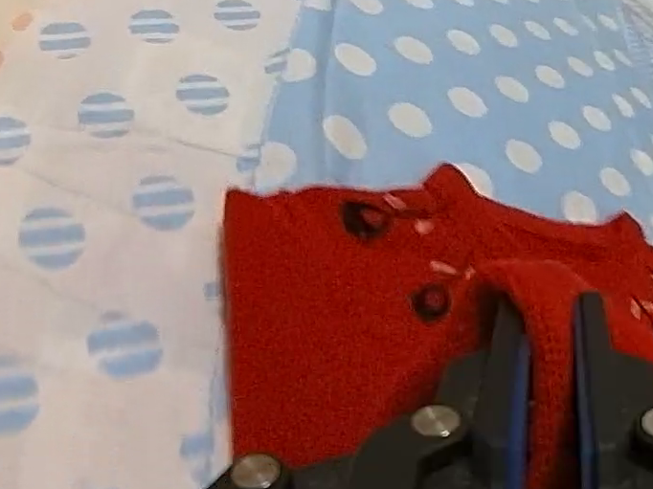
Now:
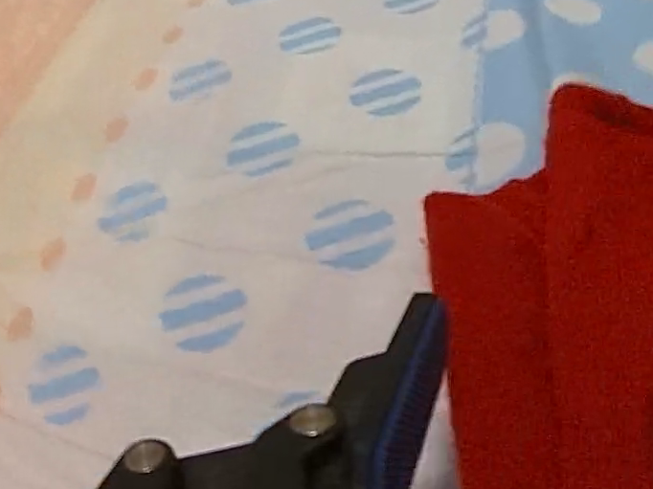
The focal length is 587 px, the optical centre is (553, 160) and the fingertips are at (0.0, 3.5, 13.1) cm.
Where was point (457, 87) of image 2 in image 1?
[254, 104]
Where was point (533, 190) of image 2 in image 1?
[303, 204]
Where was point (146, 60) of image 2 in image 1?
[23, 4]
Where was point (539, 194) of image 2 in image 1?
[306, 209]
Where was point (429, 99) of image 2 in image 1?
[233, 108]
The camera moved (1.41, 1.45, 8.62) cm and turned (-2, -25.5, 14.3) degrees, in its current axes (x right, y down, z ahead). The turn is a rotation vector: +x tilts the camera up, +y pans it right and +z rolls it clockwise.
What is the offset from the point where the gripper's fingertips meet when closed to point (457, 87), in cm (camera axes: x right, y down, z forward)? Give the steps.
Same point in image 1: (254, 104)
Lens distortion: too large to triangulate
Depth ≈ 25.5 cm
Right of the camera = (x - centre x) × depth / focal length = (457 - 553) × 25.5 / 587 = -4.2 cm
Down from the camera = (y - centre y) × depth / focal length = (87 - 160) × 25.5 / 587 = -3.2 cm
Offset = (right, down, depth) - fingertips = (-4.2, -3.2, 25.5) - (0.0, 3.5, 13.1) = (-4.2, -6.7, 12.4) cm
Is that point where the fingertips would close? no
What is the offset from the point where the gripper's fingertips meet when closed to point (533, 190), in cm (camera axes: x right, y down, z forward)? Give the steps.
Same point in image 1: (303, 204)
Lens distortion: too large to triangulate
Depth ≈ 20.0 cm
Right of the camera = (x - centre x) × depth / focal length = (533 - 553) × 20.0 / 587 = -0.7 cm
Down from the camera = (y - centre y) × depth / focal length = (190 - 160) × 20.0 / 587 = 1.0 cm
Offset = (right, down, depth) - fingertips = (-0.7, 1.0, 20.0) - (0.0, 3.5, 13.1) = (-0.7, -2.5, 6.9) cm
Is that point where the fingertips would close? no
